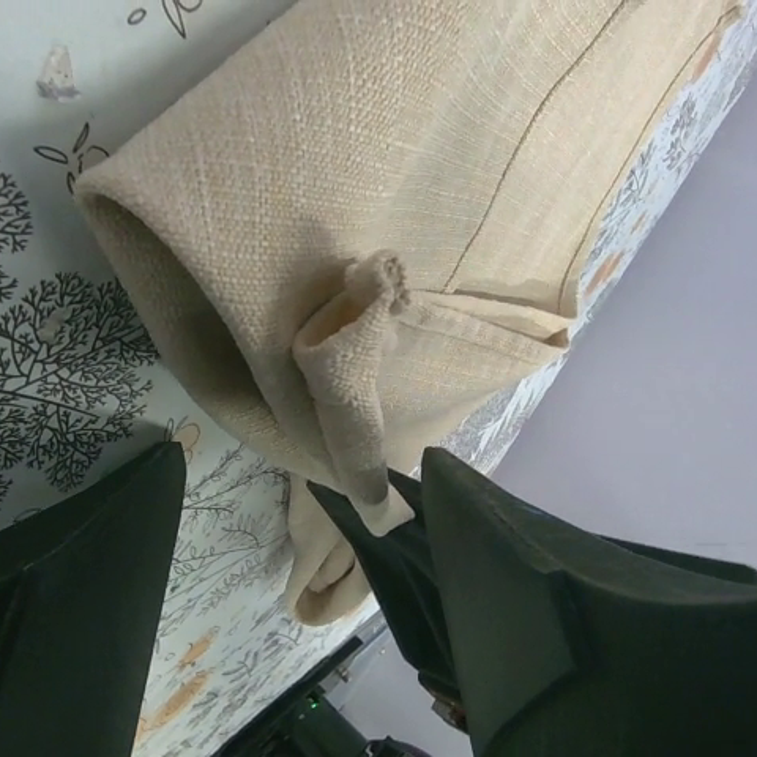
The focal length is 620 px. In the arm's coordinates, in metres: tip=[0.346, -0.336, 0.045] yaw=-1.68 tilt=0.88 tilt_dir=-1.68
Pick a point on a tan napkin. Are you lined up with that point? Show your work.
Tan napkin: at (459, 134)
Spot straight below the gripper: (299, 459)
Offset right in the picture: about 0.083 m
Offset up in the picture: about 0.043 m
Picture right, in the arm's axes = (cos(yaw), sin(yaw)) = (cos(-1.68), sin(-1.68)) = (-0.109, -0.994)
Picture up, in the arm's axes = (-sin(yaw), cos(yaw)) = (0.994, -0.109)
Move = offset right * picture right + offset up * picture up = 0.083 * (-0.109, -0.994) + 0.043 * (0.994, -0.109) = (0.034, -0.087) m
Goal = tip + move = (0.346, -0.336) + (0.034, -0.087) = (0.380, -0.423) m
Distance to move = sqrt(0.034^2 + (-0.087)^2) = 0.093 m
Lined up (within 0.02 m)? 0.093 >= 0.02, so no
